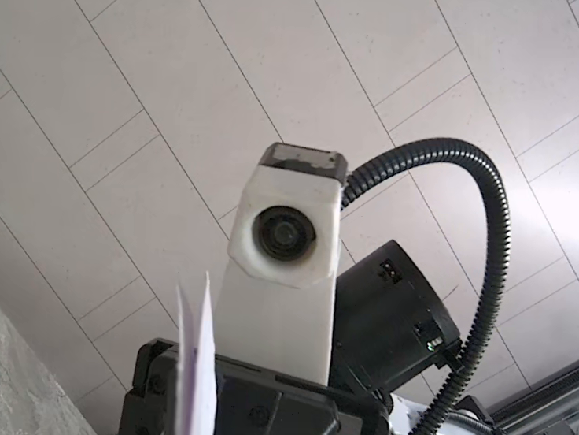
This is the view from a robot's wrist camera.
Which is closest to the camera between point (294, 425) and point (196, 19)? Point (294, 425)
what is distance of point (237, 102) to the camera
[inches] Around 28.4 inches
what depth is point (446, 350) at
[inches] Around 10.6 inches
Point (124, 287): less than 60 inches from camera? Yes
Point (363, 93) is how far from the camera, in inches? Around 29.4 inches
